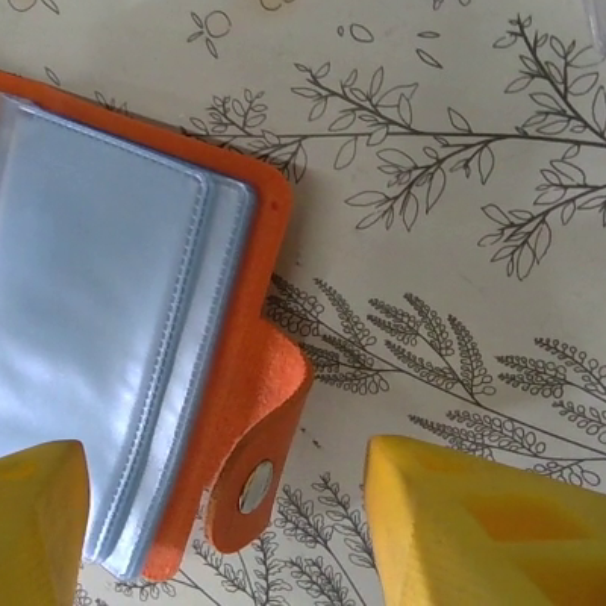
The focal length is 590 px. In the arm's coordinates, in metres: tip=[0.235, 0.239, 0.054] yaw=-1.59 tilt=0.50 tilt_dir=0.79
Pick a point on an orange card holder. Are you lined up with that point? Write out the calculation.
Orange card holder: pixel (261, 377)
Spot straight below the gripper: (271, 411)
Gap right in the picture ≈ -0.005 m
Gap up in the picture ≈ 0.003 m
Picture right, in the arm's axes = (cos(yaw), sin(yaw)) = (cos(-1.59), sin(-1.59)) = (-0.019, -1.000)
Picture up, in the arm's axes = (-sin(yaw), cos(yaw)) = (1.000, -0.019)
Move = gap right × picture right + gap up × picture up = -0.005 × (-0.019, -1.000) + 0.003 × (1.000, -0.019) = (0.003, 0.005) m
Target = tip + move = (0.235, 0.239) + (0.003, 0.005) = (0.238, 0.244) m
Length of the move = √(0.003² + 0.005²) = 0.006 m
Lined up (within 0.02 m)? 0.006 < 0.02, so yes
